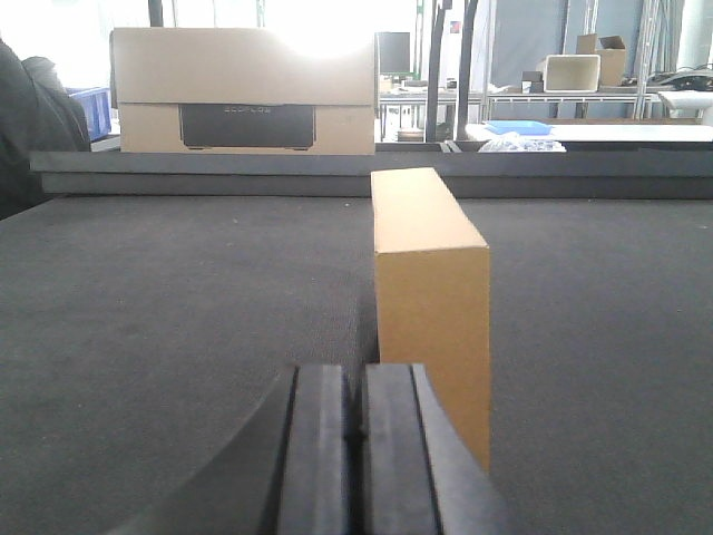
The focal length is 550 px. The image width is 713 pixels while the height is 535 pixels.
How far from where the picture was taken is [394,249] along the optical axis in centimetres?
26.7

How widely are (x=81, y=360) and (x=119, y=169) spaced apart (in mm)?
635

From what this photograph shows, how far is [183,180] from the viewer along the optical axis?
1.031 meters

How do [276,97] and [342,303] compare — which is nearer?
[342,303]

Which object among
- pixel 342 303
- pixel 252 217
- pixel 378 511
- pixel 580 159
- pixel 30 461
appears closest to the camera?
pixel 378 511

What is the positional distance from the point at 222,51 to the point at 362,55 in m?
0.248

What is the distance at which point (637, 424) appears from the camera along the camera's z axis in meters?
0.381

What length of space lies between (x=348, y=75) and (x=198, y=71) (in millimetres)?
267

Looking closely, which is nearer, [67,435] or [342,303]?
[67,435]

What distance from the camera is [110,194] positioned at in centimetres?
107.3

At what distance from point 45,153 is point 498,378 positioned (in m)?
0.940

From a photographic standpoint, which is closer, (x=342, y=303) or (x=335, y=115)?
(x=342, y=303)

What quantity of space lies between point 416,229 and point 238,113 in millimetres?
791

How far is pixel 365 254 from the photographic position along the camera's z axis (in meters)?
0.715

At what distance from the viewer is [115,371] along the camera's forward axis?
0.451m

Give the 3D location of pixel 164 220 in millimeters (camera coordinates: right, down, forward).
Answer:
(-294, -39, 888)

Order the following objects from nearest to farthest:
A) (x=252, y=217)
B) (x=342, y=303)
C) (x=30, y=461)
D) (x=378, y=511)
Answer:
(x=378, y=511)
(x=30, y=461)
(x=342, y=303)
(x=252, y=217)

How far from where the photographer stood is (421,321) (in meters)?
0.274

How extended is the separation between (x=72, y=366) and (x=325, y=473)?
1.465 ft

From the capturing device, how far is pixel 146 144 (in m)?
1.034

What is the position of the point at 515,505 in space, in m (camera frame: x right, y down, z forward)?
(0.093, 0.146, 0.312)

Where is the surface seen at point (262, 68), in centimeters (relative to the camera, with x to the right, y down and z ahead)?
(-15.2, -31.3, 98.8)

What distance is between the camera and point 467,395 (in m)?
0.291
